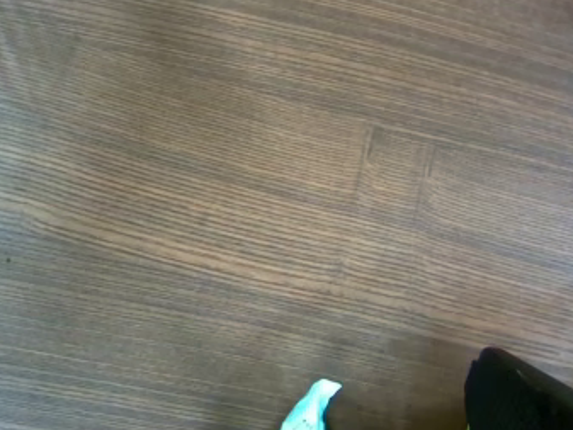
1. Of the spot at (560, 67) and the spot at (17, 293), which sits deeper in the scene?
the spot at (560, 67)
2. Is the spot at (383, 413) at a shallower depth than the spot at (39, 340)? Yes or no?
no
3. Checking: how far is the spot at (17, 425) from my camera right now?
25.2 centimetres
